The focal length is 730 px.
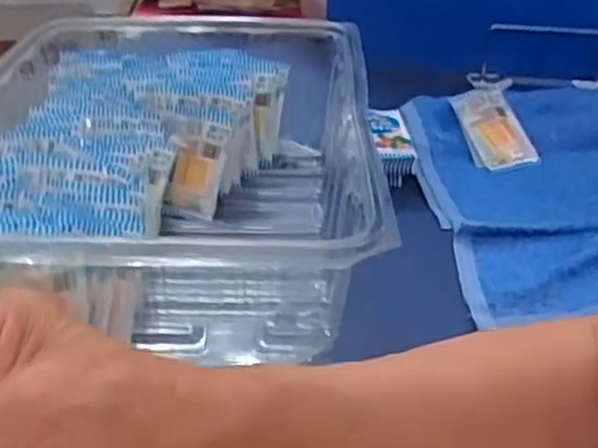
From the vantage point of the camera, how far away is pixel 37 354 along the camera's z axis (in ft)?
0.826

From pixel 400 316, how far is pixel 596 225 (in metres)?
0.231

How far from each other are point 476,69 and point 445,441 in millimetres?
786

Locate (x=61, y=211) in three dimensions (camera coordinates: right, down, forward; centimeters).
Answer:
(-17.1, -0.9, 52.1)

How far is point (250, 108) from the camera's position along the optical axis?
73.0cm

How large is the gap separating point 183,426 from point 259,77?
22.15 inches

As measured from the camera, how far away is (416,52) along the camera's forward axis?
1.029 metres

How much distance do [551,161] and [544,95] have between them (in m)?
0.107

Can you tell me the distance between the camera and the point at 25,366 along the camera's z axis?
9.76 inches

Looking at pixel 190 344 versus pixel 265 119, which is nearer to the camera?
pixel 190 344

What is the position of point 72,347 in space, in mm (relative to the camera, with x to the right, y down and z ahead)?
(-80, 43, 257)

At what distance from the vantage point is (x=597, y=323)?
348mm

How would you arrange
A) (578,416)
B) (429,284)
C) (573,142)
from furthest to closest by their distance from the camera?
(573,142) > (429,284) > (578,416)

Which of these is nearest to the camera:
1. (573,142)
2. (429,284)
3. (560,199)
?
(429,284)

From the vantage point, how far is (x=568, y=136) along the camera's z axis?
817 mm

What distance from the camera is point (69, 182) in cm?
55.2

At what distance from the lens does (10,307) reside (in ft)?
0.845

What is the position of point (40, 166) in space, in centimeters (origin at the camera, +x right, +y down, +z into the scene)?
(-20.3, -4.5, 56.7)

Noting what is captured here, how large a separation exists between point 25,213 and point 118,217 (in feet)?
0.216

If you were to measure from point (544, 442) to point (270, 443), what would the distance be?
0.126 metres

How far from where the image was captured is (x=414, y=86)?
1114 millimetres

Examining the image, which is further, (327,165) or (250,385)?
(327,165)

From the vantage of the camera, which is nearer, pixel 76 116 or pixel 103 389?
pixel 103 389
